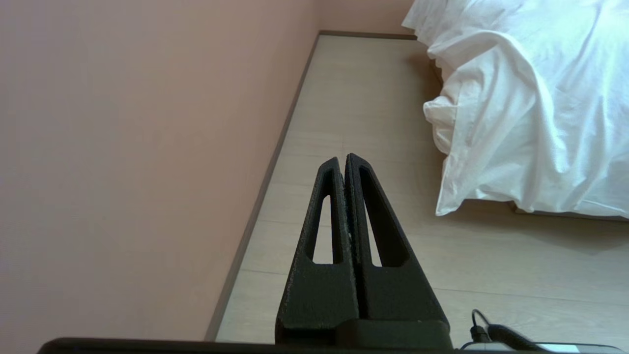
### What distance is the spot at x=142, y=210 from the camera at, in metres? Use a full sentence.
In camera coordinates, the spot at x=142, y=210 has a depth of 0.430m.

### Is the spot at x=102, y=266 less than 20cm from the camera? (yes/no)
no

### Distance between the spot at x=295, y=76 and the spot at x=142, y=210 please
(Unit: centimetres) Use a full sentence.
The spot at x=142, y=210 lies at a distance from the spot at x=295, y=76 of about 133.6cm.

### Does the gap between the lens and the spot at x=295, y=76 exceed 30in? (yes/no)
yes

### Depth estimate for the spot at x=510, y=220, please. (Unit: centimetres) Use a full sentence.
The spot at x=510, y=220 is at a depth of 105.3cm.

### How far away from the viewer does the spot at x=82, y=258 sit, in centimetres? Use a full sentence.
The camera is separated from the spot at x=82, y=258 by 33.0cm.

